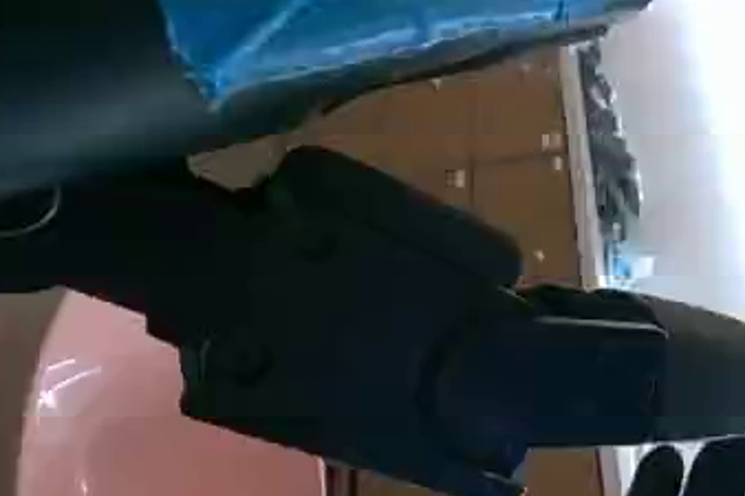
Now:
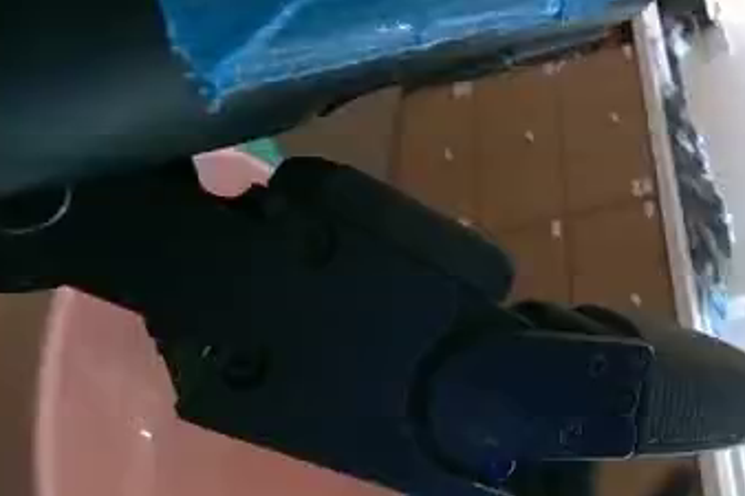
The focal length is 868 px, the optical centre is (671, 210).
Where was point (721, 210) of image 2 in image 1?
[632, 168]
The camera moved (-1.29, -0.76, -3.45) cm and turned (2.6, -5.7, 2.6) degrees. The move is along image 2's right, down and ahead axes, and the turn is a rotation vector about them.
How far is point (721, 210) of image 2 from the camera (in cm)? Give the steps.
In image 1: (632, 168)
Lens distortion: small
With the camera's turn undone = (632, 168) rotated by (-2.6, 5.7, -2.6) degrees = (717, 207)
Disparity in x = 717 - 721 = -4 px, too small to triangulate
Depth by eye: about 273.6 cm
